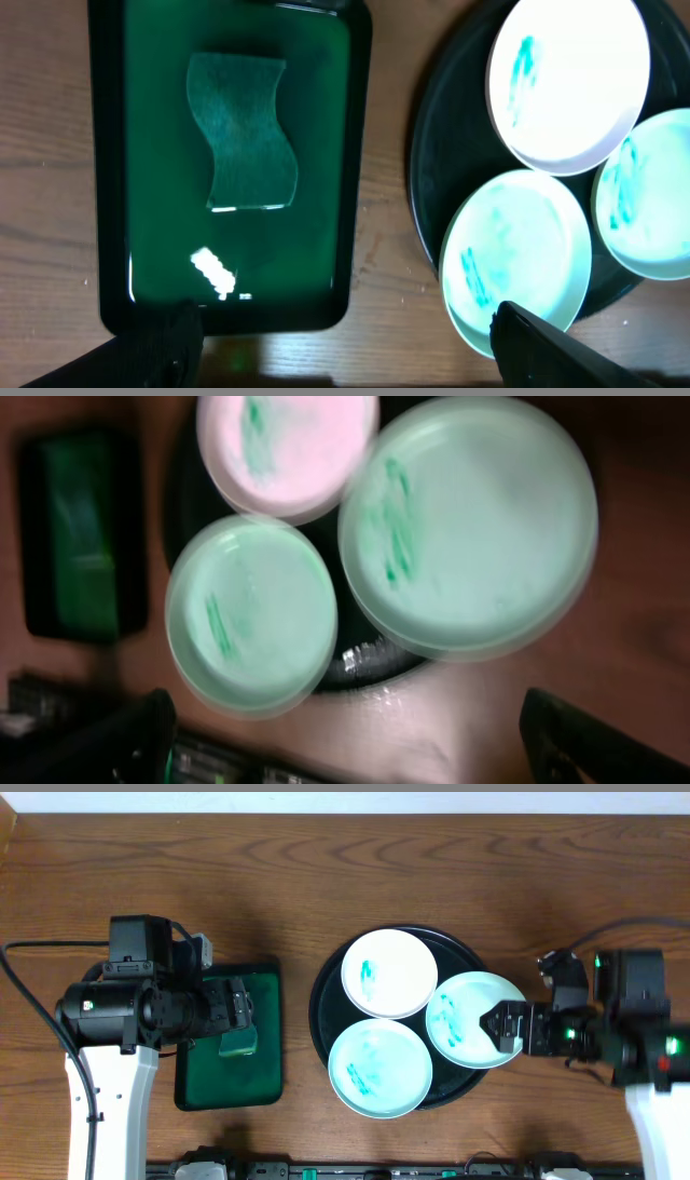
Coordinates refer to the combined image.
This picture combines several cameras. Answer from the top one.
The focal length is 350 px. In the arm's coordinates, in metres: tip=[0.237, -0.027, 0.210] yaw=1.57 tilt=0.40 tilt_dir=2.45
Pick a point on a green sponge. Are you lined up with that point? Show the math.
Green sponge: at (239, 146)
Spot straight below the gripper: (284, 201)
Gap right in the picture: about -0.032 m
Gap up in the picture: about 0.043 m
Picture right, in the arm's axes = (cos(yaw), sin(yaw)) = (cos(1.57), sin(1.57)) = (0.001, 1.000)
Picture up, in the arm's axes = (-sin(yaw), cos(yaw)) = (-1.000, 0.001)
Move = gap right * picture right + gap up * picture up = -0.032 * (0.001, 1.000) + 0.043 * (-1.000, 0.001) = (-0.043, -0.032) m
Target = tip + move = (0.237, -0.027) + (-0.043, -0.032) = (0.194, -0.059) m
Distance to move = sqrt((-0.043)^2 + (-0.032)^2) = 0.054 m
Lined up (within 0.02 m)? 0.054 >= 0.02, so no
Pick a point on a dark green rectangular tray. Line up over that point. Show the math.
Dark green rectangular tray: at (108, 162)
Spot straight below the gripper: (284, 201)
Gap right in the picture: about -0.124 m
Gap up in the picture: about 0.031 m
Picture right, in the arm's axes = (cos(yaw), sin(yaw)) = (cos(1.57), sin(1.57)) = (0.001, 1.000)
Picture up, in the arm's axes = (-sin(yaw), cos(yaw)) = (-1.000, 0.001)
Move = gap right * picture right + gap up * picture up = -0.124 * (0.001, 1.000) + 0.031 * (-1.000, 0.001) = (-0.031, -0.124) m
Target = tip + move = (0.237, -0.027) + (-0.031, -0.124) = (0.206, -0.151) m
Distance to move = sqrt((-0.031)^2 + (-0.124)^2) = 0.128 m
Lined up already (within 0.02 m)? 0.128 >= 0.02, so no
